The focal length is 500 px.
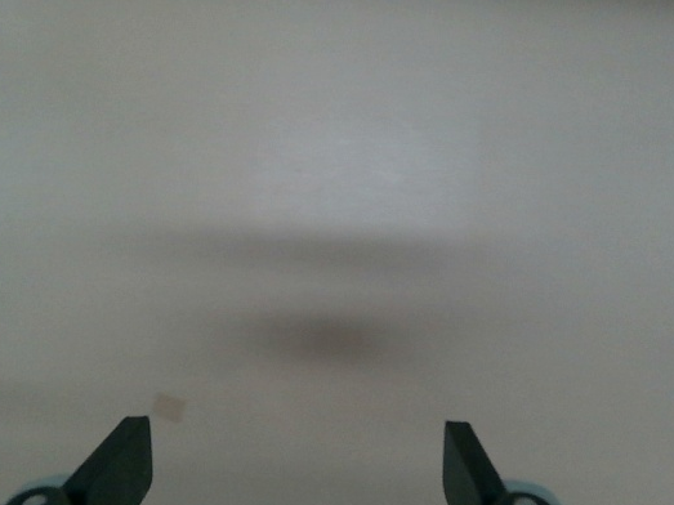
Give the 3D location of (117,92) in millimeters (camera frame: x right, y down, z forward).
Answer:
(-203, -148, 456)

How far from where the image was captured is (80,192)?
1.531ft

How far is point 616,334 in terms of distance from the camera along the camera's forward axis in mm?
467

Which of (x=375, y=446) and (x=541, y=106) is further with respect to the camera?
(x=375, y=446)

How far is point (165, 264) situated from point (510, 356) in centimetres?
33.8

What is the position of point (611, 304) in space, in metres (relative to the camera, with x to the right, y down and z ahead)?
(0.256, 0.049, 0.464)

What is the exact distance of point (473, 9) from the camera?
0.44 meters

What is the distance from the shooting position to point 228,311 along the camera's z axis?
47.4cm

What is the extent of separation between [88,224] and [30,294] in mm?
90

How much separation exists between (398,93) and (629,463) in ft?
1.36

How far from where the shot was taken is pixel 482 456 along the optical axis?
126 mm

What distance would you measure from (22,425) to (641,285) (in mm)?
611

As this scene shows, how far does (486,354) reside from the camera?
0.47 meters

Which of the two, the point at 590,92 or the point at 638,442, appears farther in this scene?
the point at 638,442

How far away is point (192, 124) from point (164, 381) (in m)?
0.25

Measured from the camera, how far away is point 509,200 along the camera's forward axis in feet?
1.50

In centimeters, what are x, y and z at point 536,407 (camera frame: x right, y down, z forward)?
(19.1, 14.8, 47.6)

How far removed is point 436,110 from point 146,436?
384 millimetres

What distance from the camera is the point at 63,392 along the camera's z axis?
0.49 m

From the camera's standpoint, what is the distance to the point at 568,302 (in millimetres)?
465
